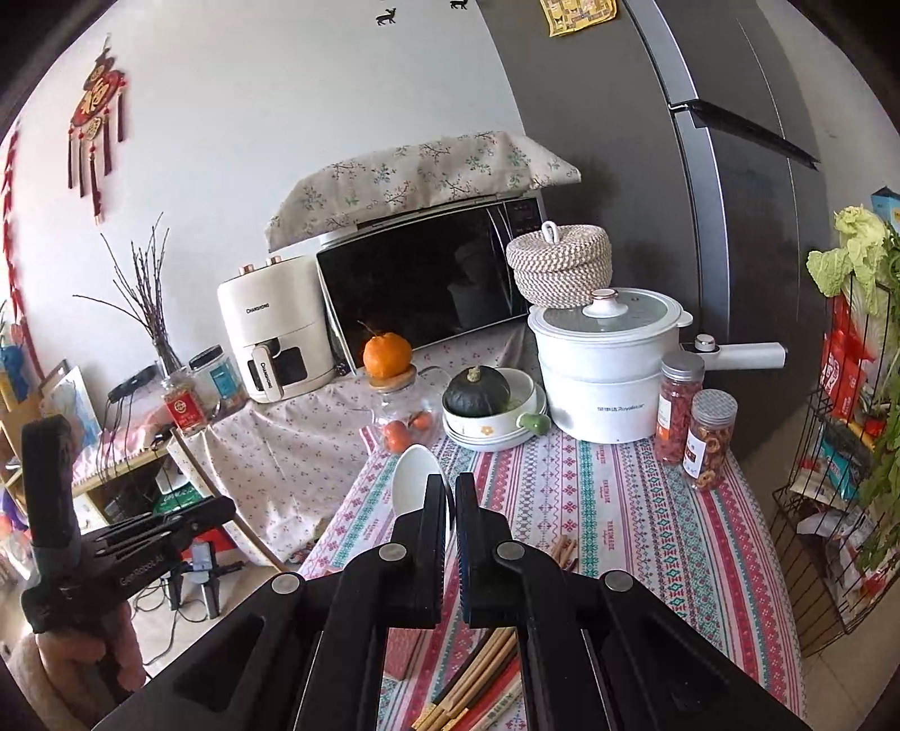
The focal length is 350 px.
Question: If the dark squash located at <476, 392> marks the destination, how far should the white Royalstar pot located at <601, 353> travel left/right, up/down and forward/back as the camera sees it?
Answer: left 143 mm, down 45 mm and forward 123 mm

Question: Is the 40 mm opening of the gripper too small for the dark squash? Write 1 for yes and 0 for no.
Answer: 1

